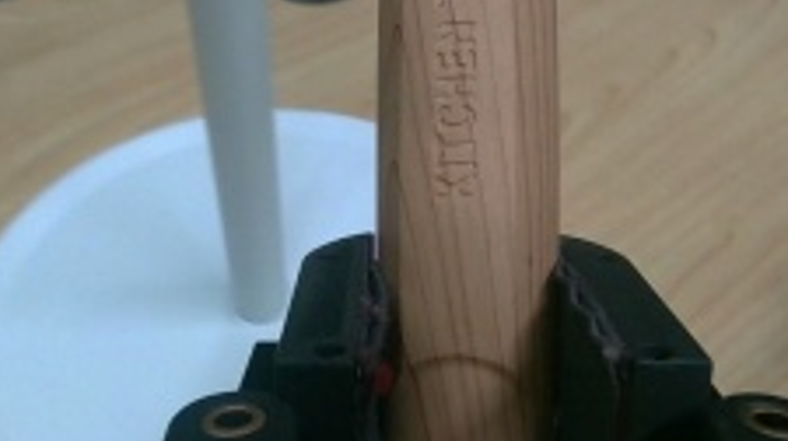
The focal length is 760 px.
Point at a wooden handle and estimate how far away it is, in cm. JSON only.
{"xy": [467, 71], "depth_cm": 9.4}
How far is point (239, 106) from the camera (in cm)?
20.1
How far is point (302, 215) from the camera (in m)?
0.302
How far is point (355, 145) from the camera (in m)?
0.327
